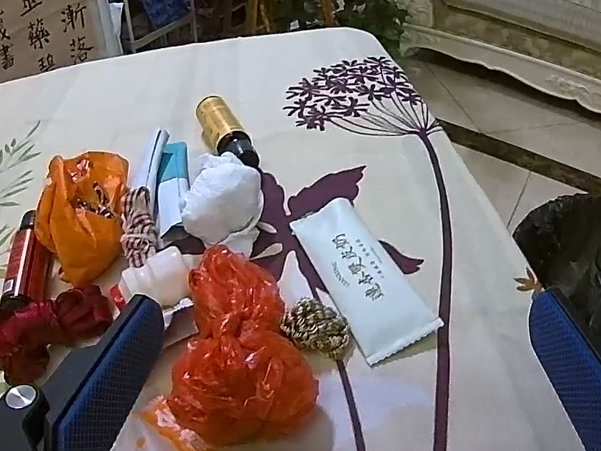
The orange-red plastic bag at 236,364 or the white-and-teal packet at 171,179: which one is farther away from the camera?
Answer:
white-and-teal packet
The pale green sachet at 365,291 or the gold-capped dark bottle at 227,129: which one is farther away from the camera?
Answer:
gold-capped dark bottle
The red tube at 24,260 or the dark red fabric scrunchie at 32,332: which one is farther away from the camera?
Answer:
red tube
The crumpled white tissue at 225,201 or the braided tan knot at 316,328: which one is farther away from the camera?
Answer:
crumpled white tissue
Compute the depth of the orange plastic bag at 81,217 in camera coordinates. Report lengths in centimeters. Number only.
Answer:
20.1
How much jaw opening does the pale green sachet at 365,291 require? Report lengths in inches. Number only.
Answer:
1.3
